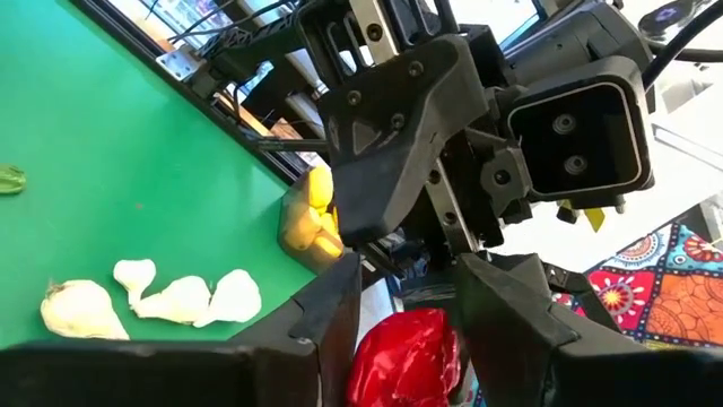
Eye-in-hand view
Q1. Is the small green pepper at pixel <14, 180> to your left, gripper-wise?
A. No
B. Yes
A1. B

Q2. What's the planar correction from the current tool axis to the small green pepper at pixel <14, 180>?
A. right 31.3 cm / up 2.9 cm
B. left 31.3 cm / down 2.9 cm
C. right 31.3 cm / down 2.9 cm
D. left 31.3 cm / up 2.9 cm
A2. B

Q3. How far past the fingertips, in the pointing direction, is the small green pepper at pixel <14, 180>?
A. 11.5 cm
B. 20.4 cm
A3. B

